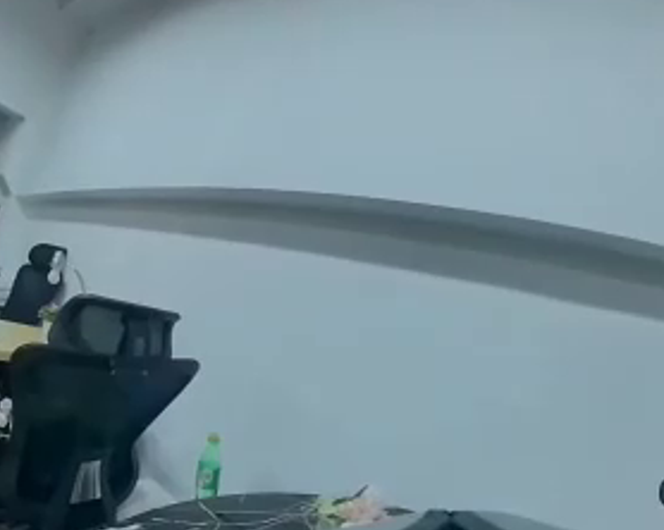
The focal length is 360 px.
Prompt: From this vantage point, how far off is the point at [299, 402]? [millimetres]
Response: 1179

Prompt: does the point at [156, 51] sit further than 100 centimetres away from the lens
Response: yes

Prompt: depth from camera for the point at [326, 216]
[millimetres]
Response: 1348

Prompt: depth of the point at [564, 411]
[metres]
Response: 0.776

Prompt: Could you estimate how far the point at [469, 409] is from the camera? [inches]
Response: 35.7

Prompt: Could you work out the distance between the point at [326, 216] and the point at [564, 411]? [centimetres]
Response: 102.6

